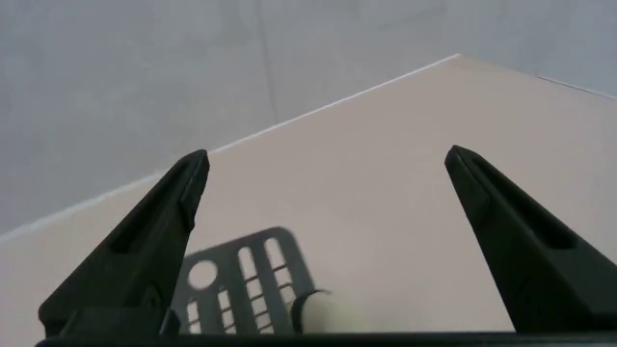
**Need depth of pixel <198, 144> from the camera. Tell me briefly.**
Close to 49.4 centimetres.

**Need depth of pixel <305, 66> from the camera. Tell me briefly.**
Close to 52.7 centimetres.

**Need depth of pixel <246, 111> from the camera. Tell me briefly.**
Close to 51.2 centimetres.

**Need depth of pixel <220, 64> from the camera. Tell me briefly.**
Close to 45.1 centimetres.

